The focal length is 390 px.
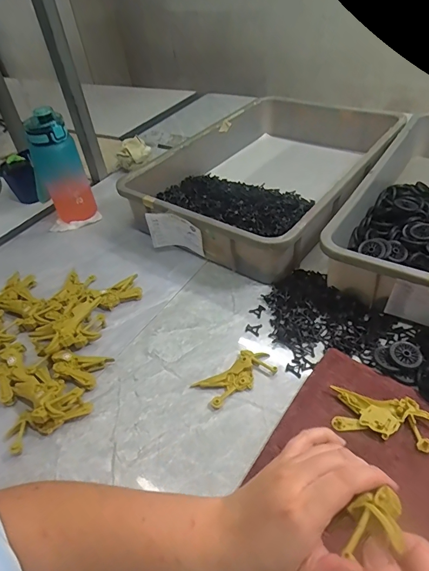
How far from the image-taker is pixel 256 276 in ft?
2.001

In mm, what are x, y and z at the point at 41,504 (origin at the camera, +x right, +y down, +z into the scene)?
(-141, 179, 316)

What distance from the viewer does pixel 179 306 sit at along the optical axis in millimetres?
603

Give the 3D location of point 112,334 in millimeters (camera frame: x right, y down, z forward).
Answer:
(-153, 73, 577)

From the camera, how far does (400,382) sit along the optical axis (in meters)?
0.463

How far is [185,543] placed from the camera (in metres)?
0.283

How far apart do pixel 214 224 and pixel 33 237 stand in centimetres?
44.0

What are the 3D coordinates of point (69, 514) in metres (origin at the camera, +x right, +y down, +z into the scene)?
(-0.115, 0.182, 0.307)

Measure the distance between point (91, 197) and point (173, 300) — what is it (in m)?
0.336

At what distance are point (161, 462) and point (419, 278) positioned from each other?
368 millimetres

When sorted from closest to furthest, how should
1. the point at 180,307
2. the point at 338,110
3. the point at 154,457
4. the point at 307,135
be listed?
the point at 154,457, the point at 180,307, the point at 338,110, the point at 307,135

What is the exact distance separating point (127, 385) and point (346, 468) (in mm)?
317

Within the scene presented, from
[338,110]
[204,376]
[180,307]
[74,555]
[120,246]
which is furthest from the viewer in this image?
[338,110]

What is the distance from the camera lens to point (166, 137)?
3.681ft

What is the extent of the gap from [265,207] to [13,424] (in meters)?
0.532

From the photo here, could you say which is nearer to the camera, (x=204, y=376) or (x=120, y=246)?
(x=204, y=376)

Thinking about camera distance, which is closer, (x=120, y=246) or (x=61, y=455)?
(x=61, y=455)

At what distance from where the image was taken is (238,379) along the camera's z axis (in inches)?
19.03

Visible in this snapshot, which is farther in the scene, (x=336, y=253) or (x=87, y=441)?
(x=336, y=253)

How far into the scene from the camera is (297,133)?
990 mm

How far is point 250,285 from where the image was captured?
0.616 meters

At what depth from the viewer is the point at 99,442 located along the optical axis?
45.2cm

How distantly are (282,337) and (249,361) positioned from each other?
64mm
